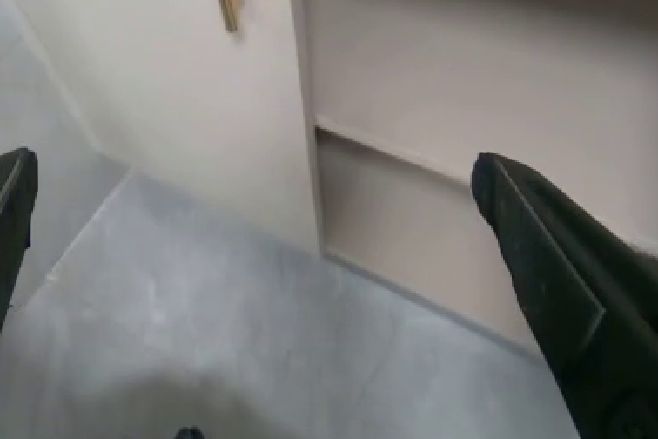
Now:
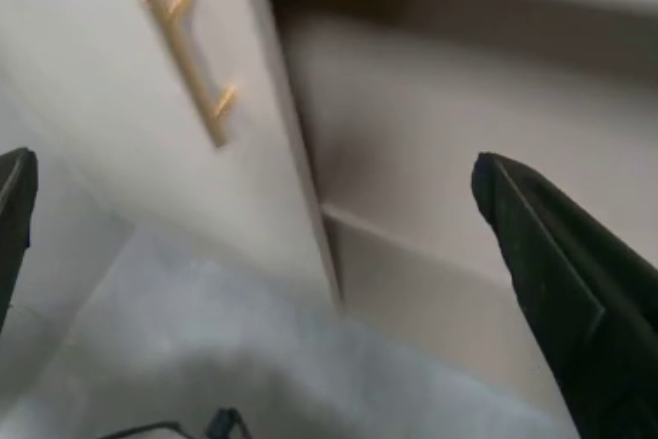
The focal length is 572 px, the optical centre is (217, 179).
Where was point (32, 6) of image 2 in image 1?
out of view
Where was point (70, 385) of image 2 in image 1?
[54, 321]
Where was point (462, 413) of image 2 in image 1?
[431, 350]
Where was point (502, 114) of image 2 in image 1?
[487, 47]
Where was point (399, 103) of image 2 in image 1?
[393, 35]
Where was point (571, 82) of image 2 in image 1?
[552, 23]
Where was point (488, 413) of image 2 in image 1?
[456, 351]
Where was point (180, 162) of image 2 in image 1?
[186, 75]
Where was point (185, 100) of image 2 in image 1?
out of view
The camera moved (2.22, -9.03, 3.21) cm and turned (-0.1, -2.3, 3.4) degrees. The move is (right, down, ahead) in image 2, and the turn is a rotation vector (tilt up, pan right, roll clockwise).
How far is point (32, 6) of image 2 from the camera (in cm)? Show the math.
Same point in image 1: out of view, so can't triangulate
Depth: about 45.5 cm
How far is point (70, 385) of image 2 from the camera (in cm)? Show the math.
Same point in image 1: (54, 321)
Lens distortion: small
Corrected for the turn = (54, 321) rotated by (0.1, 2.3, -3.4) degrees = (87, 327)
Shift in y = 327 - 385 = -58 px
Pixels from centre = 327 - 179 = 148 px
Depth = (focal length * move down - pixels from centre * move ahead) / shift = (572 * (-9.03) - 148 * 3.21) / (-58) = (-5165.16 - 475.08) / (-58) = -5640.24 / (-58) = 97.2 cm
